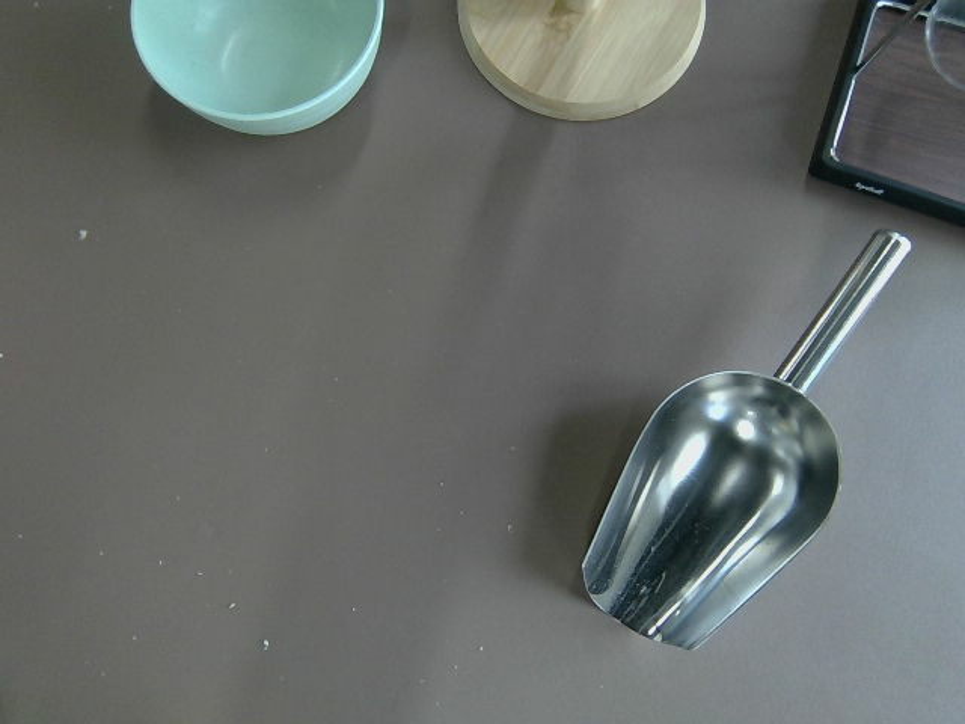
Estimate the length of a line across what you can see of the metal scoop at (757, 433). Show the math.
Actual size ≈ 23.6 cm
Edge pixels: (639, 631), (879, 231)
Size in pixels = √((879 - 639)² + (631 - 231)²) = 466 px
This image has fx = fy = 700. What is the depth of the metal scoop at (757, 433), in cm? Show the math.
Distance from the camera = focal length · actual size / size in pixels = 700 · 23.6 / 466 = 35.5 cm
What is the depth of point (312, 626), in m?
0.369
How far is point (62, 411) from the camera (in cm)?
38.9
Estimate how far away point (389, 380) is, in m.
0.392
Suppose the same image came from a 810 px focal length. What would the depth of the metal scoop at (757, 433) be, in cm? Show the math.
Distance from the camera = focal length · actual size / size in pixels = 810 · 23.6 / 466 = 41.0 cm
